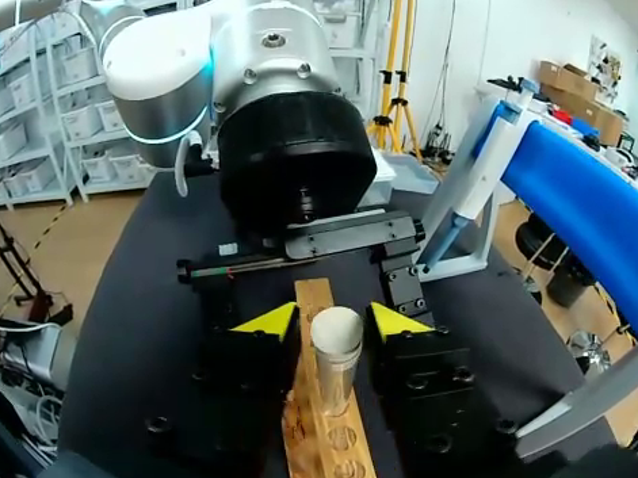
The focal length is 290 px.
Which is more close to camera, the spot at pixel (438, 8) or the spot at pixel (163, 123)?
spot at pixel (163, 123)
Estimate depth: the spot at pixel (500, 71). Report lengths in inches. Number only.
80.2
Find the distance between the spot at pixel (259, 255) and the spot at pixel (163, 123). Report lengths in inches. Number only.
6.7
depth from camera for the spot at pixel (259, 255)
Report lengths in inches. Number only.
6.4
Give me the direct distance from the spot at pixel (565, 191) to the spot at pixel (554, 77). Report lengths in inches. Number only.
122.5
